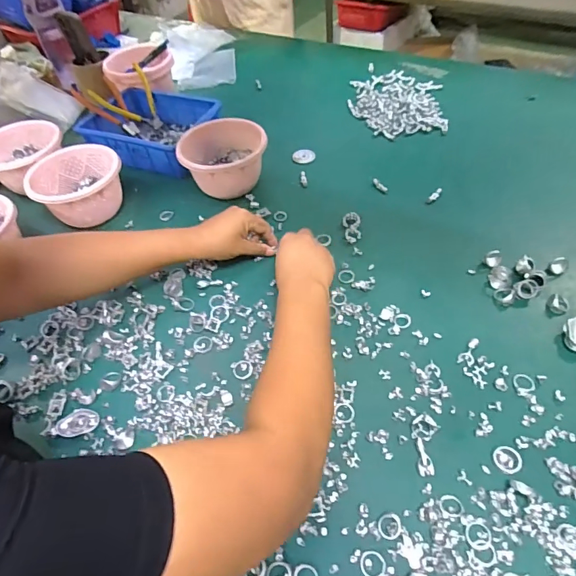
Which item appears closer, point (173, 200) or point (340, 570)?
point (340, 570)

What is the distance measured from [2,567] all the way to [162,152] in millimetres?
718

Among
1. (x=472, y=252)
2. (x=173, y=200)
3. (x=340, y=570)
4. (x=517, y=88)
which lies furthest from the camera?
(x=517, y=88)

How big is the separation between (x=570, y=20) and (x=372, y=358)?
6.383 ft

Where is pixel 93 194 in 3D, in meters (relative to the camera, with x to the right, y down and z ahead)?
(-0.307, -0.147, 0.676)

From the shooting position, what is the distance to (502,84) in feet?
3.022

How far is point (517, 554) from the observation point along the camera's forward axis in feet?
1.261

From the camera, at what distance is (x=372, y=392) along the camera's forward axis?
0.497 metres

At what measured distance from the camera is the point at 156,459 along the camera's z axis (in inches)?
10.48

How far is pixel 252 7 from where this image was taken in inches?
47.83

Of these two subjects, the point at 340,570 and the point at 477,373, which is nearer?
the point at 340,570

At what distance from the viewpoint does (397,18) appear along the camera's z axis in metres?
1.873

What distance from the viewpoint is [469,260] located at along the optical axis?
0.615 metres

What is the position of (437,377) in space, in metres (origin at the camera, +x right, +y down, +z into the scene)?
(0.175, 0.105, 0.501)

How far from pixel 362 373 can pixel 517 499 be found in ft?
0.637

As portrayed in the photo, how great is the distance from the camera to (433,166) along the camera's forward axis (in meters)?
0.751

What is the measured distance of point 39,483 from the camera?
0.209 meters

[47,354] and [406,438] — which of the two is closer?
[406,438]

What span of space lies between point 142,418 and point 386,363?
11.66 inches

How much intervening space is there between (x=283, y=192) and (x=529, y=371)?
466mm

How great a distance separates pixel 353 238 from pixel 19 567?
556 millimetres

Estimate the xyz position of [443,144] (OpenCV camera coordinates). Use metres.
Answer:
(0.290, -0.268, 0.798)

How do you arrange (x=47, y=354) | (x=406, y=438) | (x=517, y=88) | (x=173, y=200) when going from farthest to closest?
(x=517, y=88), (x=173, y=200), (x=47, y=354), (x=406, y=438)
